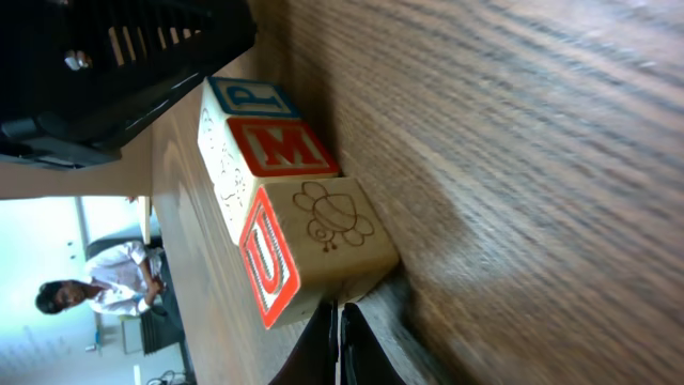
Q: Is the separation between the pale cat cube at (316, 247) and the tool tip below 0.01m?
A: No.
